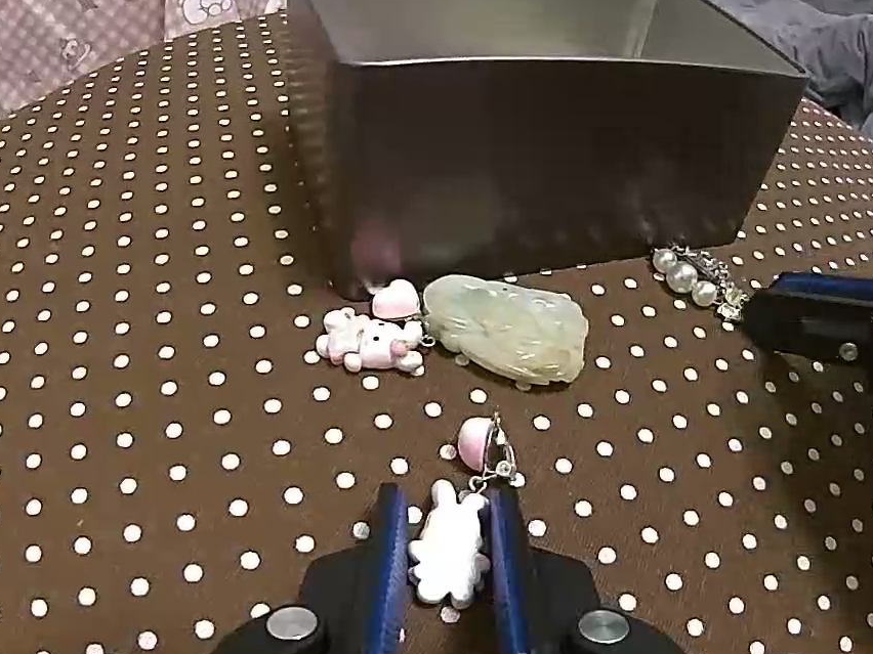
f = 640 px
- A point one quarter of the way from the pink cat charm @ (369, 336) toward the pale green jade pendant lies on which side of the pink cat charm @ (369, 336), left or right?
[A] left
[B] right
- B
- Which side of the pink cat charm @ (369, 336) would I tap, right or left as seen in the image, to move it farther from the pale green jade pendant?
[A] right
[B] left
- A
